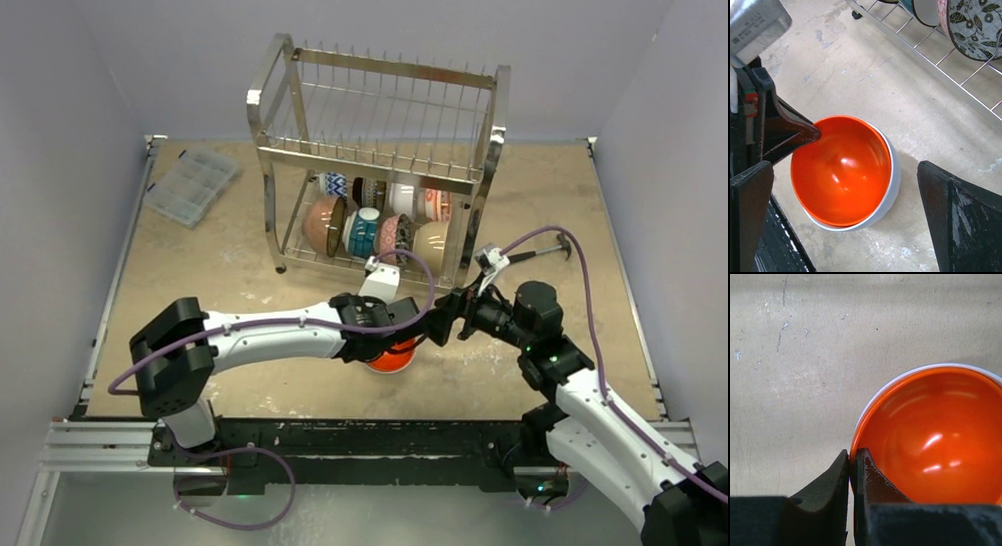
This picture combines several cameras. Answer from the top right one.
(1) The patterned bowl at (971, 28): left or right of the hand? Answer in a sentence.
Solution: Measured against the claw, the patterned bowl at (971, 28) lies right.
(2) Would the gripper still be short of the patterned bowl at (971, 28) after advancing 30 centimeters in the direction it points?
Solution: No.
